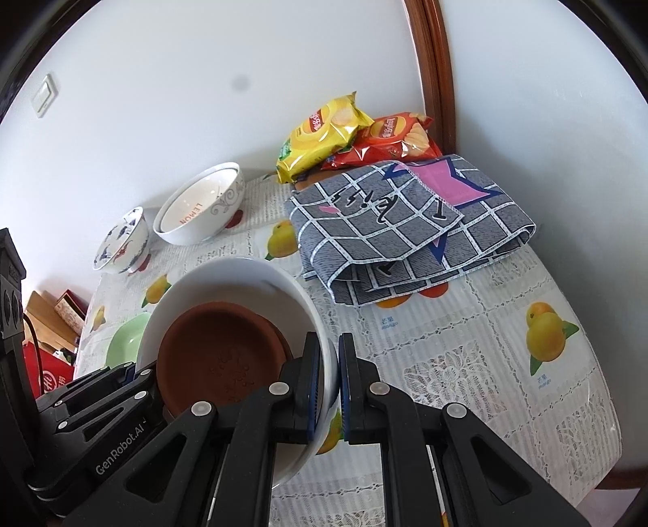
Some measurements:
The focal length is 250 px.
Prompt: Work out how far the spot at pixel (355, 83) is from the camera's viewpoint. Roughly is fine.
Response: 40 cm

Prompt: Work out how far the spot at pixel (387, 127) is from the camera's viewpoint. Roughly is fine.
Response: 35 cm

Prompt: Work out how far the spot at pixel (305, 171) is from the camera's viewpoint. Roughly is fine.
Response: 40 cm

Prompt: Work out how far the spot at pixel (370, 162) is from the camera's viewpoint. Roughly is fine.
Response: 36 cm

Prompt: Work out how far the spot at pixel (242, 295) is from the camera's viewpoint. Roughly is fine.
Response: 14 cm

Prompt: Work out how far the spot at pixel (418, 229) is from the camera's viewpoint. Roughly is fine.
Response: 26 cm

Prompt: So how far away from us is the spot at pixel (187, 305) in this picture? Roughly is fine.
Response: 14 cm

